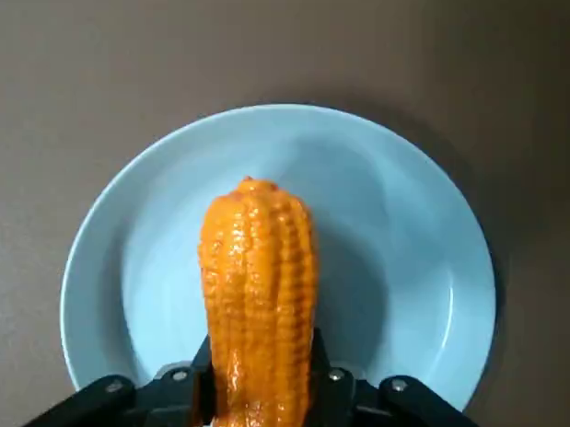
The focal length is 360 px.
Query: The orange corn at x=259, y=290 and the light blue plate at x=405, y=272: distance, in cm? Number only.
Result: 9.0
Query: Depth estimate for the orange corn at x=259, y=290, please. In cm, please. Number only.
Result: 10.4
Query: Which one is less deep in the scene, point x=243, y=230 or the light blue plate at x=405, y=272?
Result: point x=243, y=230
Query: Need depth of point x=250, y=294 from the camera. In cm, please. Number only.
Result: 10.4
